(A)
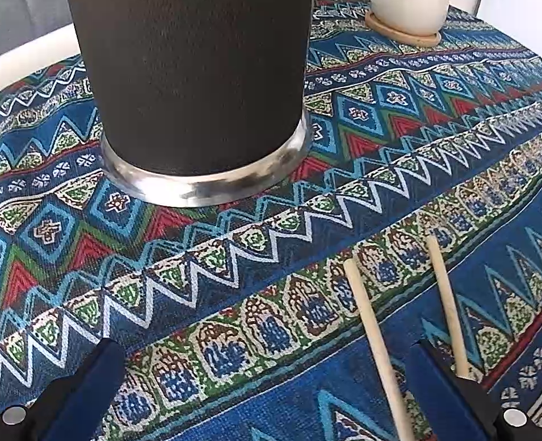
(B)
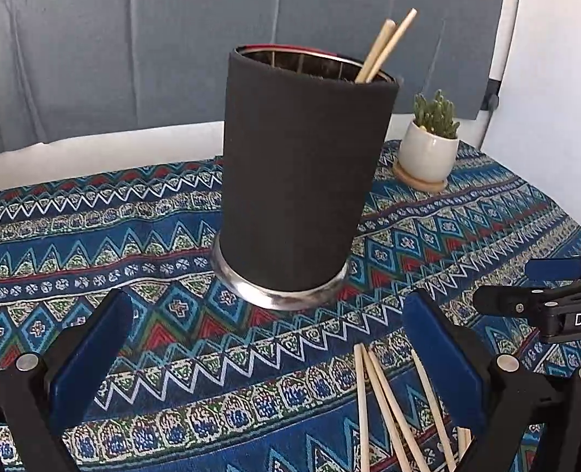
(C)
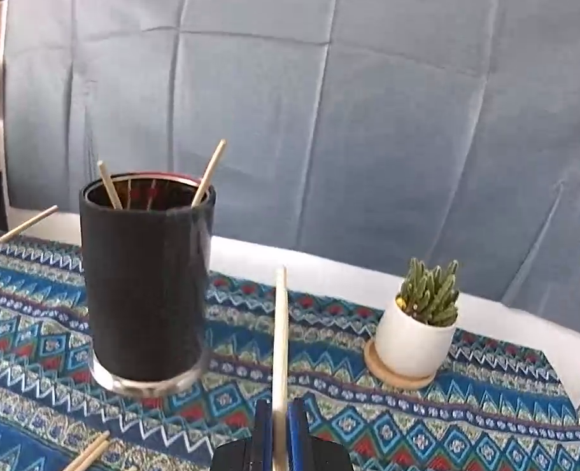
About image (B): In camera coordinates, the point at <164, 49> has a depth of 36cm.
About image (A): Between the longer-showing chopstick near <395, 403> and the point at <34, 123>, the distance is 26cm.
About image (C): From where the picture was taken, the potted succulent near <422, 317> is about 36cm away.
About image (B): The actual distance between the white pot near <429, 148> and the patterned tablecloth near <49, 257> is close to 43cm.
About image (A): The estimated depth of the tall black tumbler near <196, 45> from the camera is 11cm.
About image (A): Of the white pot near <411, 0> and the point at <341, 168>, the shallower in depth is the point at <341, 168>.
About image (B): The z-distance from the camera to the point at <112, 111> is 39cm.
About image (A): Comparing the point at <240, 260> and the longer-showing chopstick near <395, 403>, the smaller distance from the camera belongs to the longer-showing chopstick near <395, 403>.
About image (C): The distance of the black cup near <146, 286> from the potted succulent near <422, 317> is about 25cm.
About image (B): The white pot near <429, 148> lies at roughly 39cm from the camera.
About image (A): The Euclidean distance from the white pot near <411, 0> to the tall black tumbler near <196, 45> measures 27cm.
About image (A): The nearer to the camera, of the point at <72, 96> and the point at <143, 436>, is the point at <143, 436>.
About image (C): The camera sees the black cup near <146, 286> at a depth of 26cm.
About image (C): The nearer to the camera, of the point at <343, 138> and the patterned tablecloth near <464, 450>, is the patterned tablecloth near <464, 450>.
